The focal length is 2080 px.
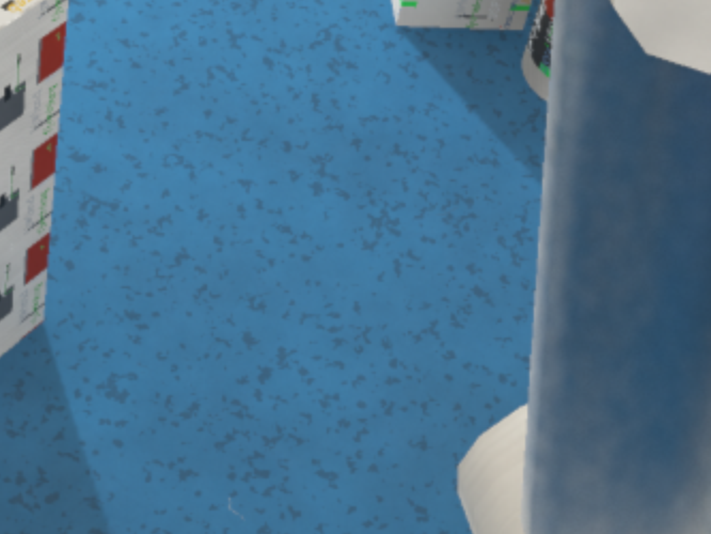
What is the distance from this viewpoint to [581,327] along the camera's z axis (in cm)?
57.4

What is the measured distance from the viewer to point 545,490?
2.178 feet

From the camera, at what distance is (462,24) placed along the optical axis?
3.503 feet

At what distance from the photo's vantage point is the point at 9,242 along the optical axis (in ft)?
2.756

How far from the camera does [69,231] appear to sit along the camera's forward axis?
94.7 cm
